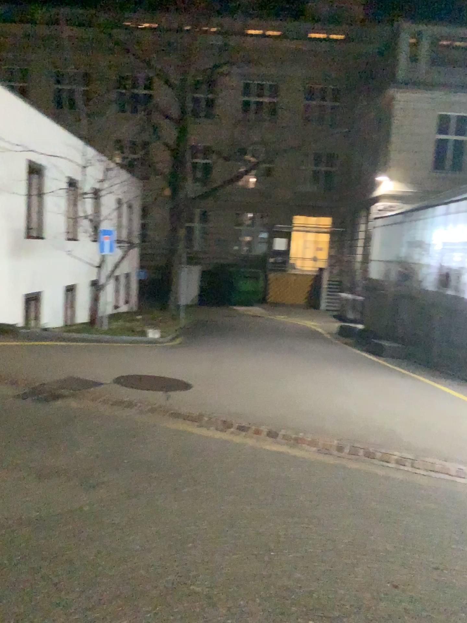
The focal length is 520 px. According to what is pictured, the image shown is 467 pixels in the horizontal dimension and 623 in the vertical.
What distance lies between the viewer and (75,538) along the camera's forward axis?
2.88 m

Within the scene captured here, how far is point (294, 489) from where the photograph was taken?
3.81m

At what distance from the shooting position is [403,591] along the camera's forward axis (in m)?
2.72

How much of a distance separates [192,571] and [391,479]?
6.85 ft

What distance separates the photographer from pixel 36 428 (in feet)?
14.5

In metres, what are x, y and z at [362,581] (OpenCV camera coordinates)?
(0.69, 1.48, 2.77)

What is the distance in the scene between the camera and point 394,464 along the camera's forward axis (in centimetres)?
447

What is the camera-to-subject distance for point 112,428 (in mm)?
4652

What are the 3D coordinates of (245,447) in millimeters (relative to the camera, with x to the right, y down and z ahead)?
(115, 1261, 4559)

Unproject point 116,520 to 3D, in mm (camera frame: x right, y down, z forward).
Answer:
(-695, 1297, 3105)

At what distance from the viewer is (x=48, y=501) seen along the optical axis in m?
3.24

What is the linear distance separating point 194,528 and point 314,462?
155 cm

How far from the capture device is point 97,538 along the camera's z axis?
291cm

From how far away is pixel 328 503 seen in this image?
143 inches
